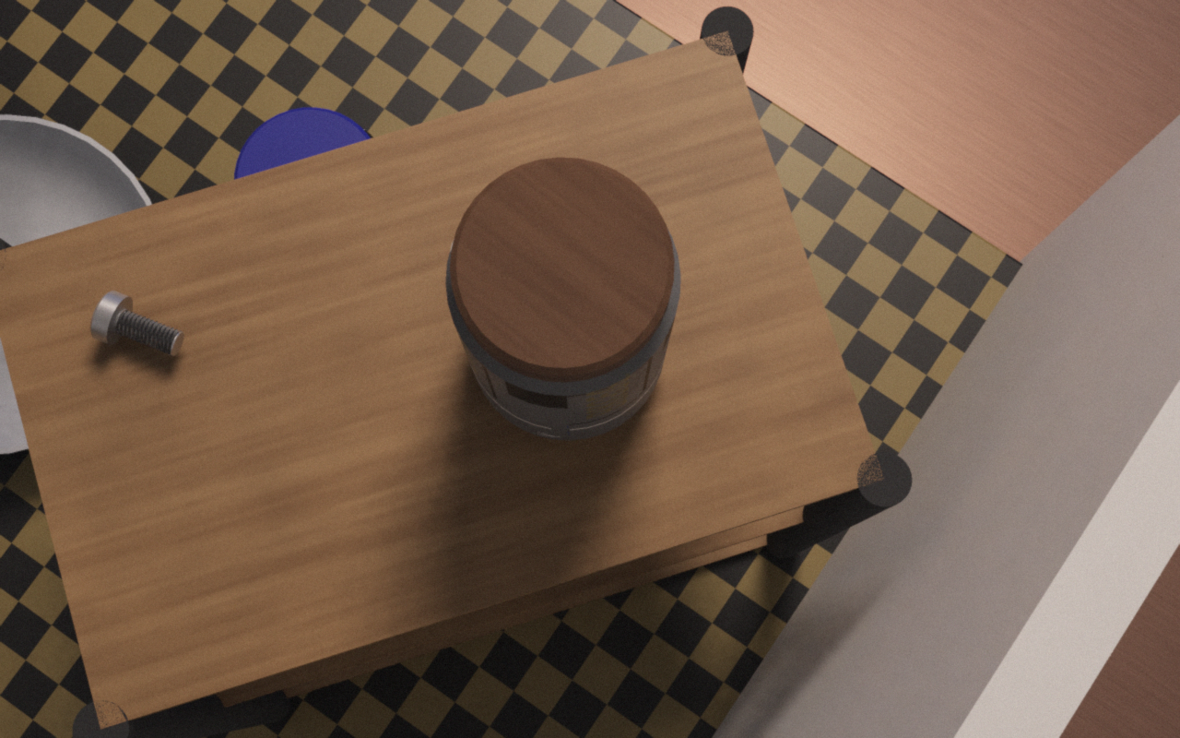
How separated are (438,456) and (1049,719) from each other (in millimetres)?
274

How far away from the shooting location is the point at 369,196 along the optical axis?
60.4cm

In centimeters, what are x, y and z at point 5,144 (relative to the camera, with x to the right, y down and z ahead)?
(-32.9, -12.6, 90.1)

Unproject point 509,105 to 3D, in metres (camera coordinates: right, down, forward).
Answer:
(-0.031, -0.100, 0.610)

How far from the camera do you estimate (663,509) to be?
583mm

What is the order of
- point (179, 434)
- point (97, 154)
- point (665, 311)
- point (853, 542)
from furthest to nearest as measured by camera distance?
point (97, 154)
point (853, 542)
point (179, 434)
point (665, 311)

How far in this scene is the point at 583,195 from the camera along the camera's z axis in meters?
0.472

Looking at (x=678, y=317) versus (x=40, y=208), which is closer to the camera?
(x=678, y=317)

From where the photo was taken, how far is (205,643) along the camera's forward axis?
574 millimetres

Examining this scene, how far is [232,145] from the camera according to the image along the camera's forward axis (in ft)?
3.058

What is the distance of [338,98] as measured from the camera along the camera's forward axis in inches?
36.90

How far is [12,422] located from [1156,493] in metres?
0.678

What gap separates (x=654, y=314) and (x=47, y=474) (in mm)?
254

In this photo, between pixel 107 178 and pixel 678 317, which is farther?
pixel 107 178

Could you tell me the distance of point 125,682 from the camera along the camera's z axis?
0.572 m

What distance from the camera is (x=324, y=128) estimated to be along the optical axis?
0.813 m

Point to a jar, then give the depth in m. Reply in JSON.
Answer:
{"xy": [564, 295], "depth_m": 0.466}

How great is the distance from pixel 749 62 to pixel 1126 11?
448 millimetres
